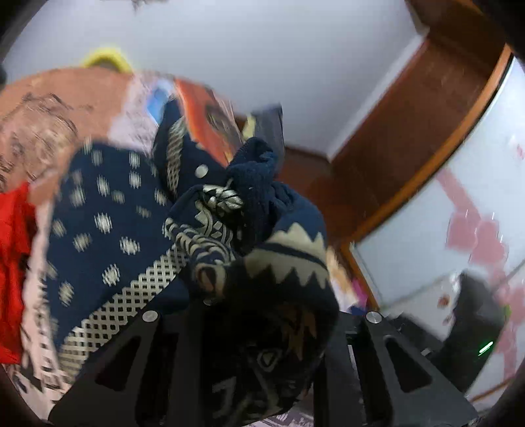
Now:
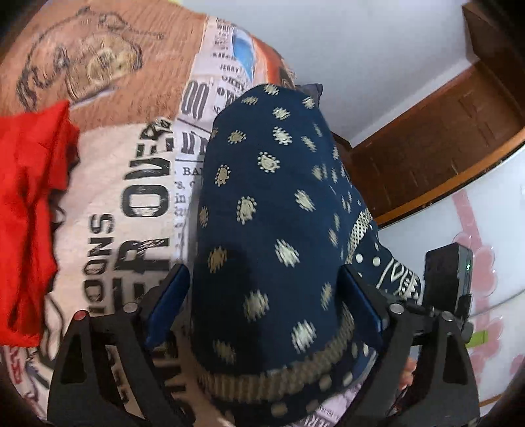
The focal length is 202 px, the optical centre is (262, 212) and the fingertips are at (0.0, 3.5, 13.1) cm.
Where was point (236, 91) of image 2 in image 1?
[142, 146]
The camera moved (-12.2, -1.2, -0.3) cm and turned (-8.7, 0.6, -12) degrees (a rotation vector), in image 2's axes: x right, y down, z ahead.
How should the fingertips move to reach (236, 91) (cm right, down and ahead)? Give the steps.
Match in image 1: (142, 146)
Lens distortion: too large to triangulate
Estimated depth ≈ 25.2 cm
Right of the camera ≈ -3.8 cm
Down from the camera ≈ -17.3 cm
Offset = (right, down, depth) - fingertips = (-3.8, -17.3, 25.2) - (0.0, 3.5, 13.1) = (-3.8, -20.8, 12.1) cm
Would the fingertips close on that exact spot? no
